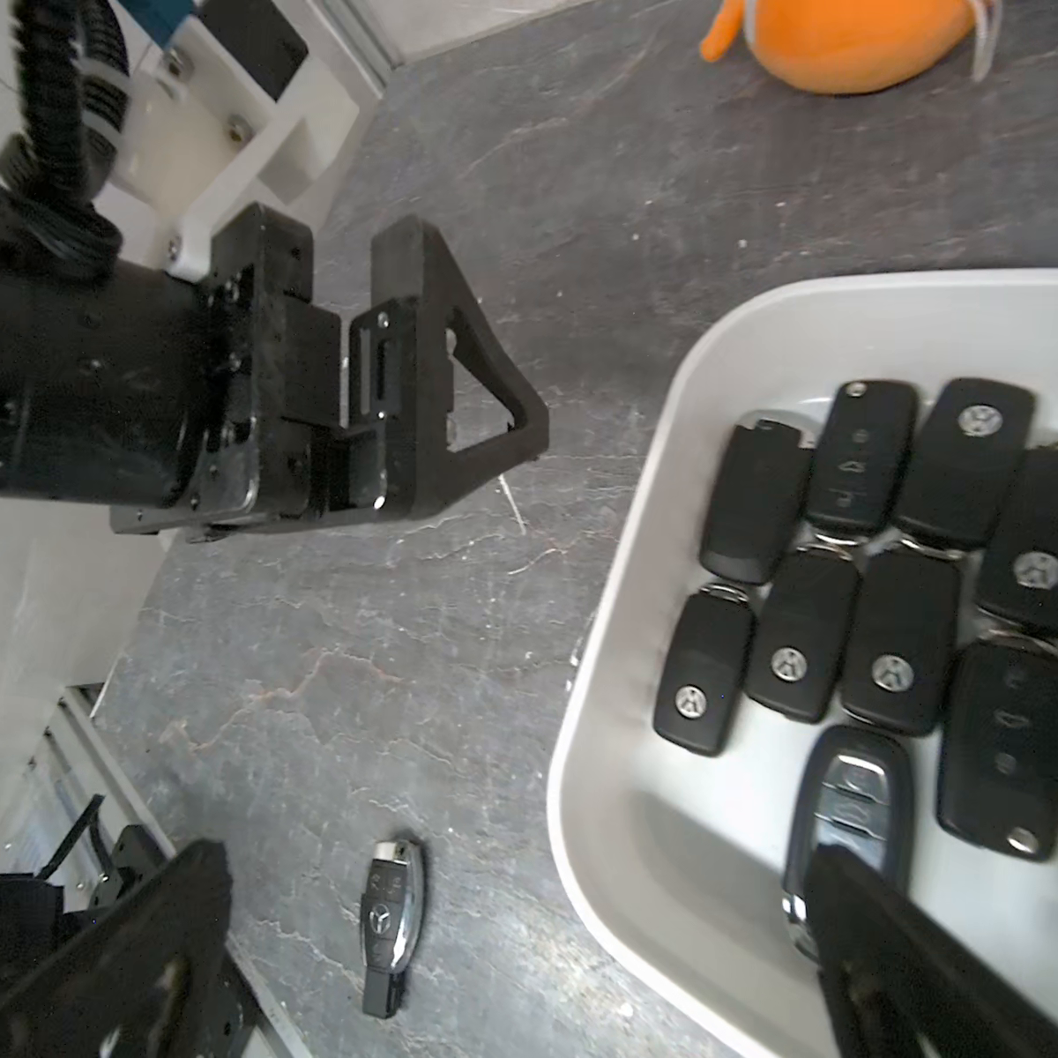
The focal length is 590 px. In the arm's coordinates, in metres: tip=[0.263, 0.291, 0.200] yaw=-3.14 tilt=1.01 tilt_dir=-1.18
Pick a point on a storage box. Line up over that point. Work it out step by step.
Storage box: pixel (581, 733)
Where the gripper would land: (765, 846)
Gap right in the image: about -0.051 m
Gap up in the image: about 0.037 m
Image right, in the arm's axes = (cos(yaw), sin(yaw)) = (cos(-3.14), sin(-3.14)) = (-1.000, -0.002)
Image up, in the arm's axes = (-sin(yaw), cos(yaw)) = (0.002, -1.000)
Move = gap right * image right + gap up * image up = -0.051 * (-1.000, -0.002) + 0.037 * (0.002, -1.000) = (0.051, -0.037) m
Goal = tip + move = (0.263, 0.291) + (0.051, -0.037) = (0.314, 0.254) m
Distance to move = sqrt(0.051^2 + (-0.037)^2) = 0.063 m
Lined up to begin with (within 0.02 m)? 0.063 >= 0.02, so no
